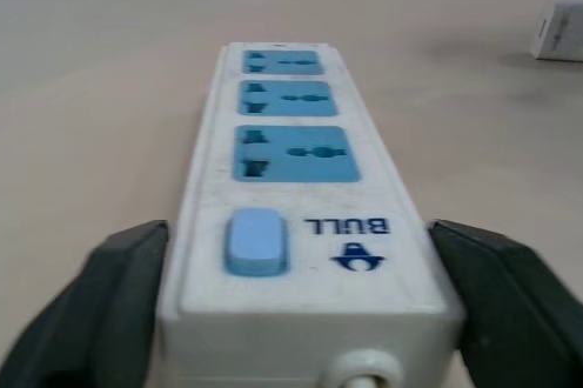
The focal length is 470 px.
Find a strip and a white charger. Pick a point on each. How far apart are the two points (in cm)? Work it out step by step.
Strip: pixel (300, 153), depth ≈ 13.7 cm
White charger: pixel (576, 29), depth ≈ 29.4 cm
Gap across the image ≈ 21.6 cm
Depth gap = 29.4 - 13.7 = 15.7 cm
Straight-line distance = √(gap across the image² + depth gap²) = √(21.6² + 15.7²) = 26.7 cm
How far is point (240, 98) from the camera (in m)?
0.168
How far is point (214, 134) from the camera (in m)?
0.144
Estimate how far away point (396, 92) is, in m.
0.252
